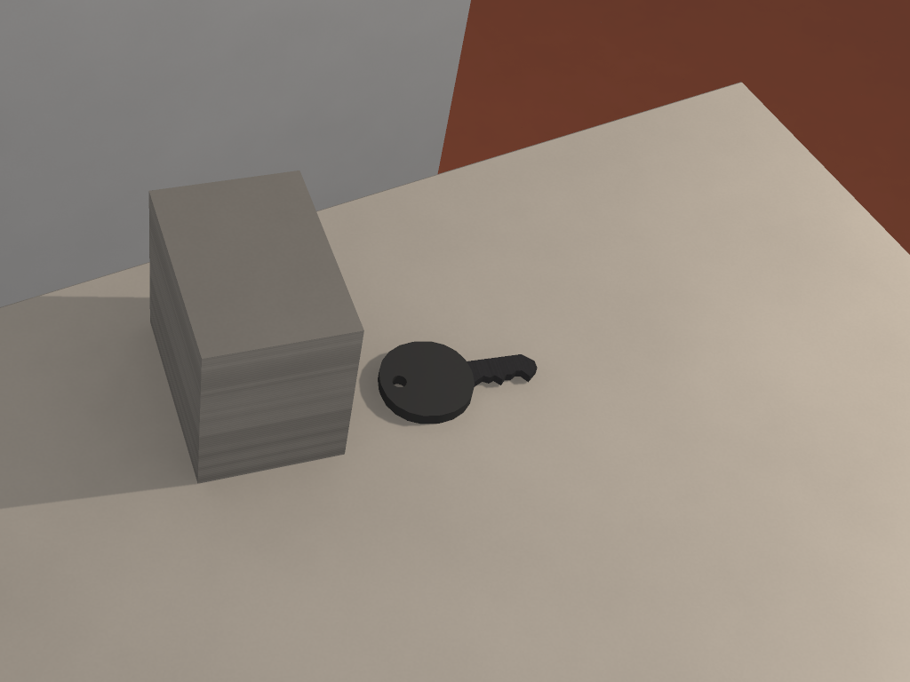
How far is the key at (440, 379) away from pixel (179, 338)? Tell me briefly. -> About 7.6 cm.
How far is pixel (874, 342) away from the block at (251, 324)? Tell me briefly. -> About 19.7 cm.
How far is pixel (690, 119) away from pixel (279, 423)? Tell me briefly. -> About 20.1 cm.
How far is pixel (361, 303) away from pixel (464, 495)? Tell me briefly. -> About 6.9 cm.
How much distance separates the camera from the key at (440, 379)? Tell me briefly. -> Roughly 40.7 cm.
Say the depth of pixel (464, 495). Answer in a sentence. -> The depth is 38.9 cm.
